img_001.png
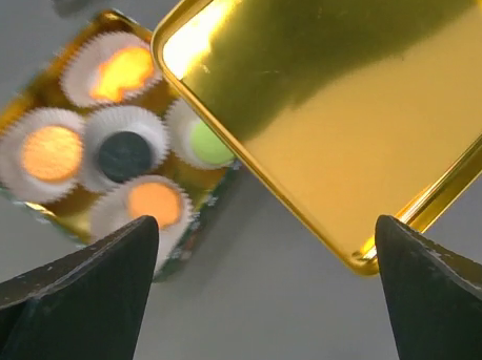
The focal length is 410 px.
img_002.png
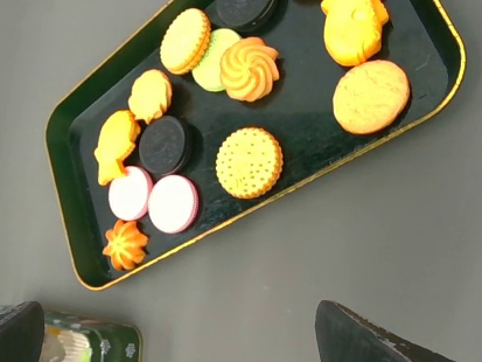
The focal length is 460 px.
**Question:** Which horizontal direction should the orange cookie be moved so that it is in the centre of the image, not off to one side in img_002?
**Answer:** Left

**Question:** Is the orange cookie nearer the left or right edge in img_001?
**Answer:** Left

